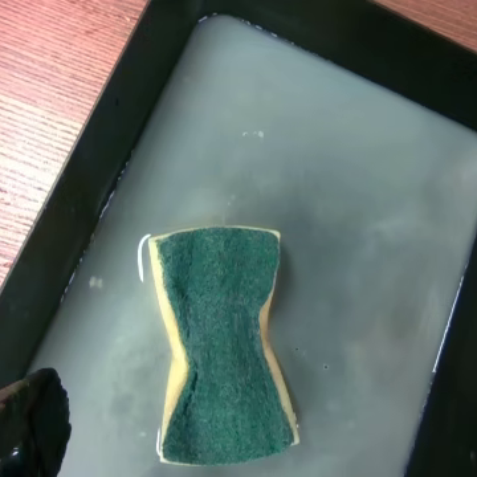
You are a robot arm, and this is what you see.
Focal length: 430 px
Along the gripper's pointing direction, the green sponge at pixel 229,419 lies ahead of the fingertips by 4.2 cm.
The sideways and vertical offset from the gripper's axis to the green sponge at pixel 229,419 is 1.8 cm left and 5.7 cm down.
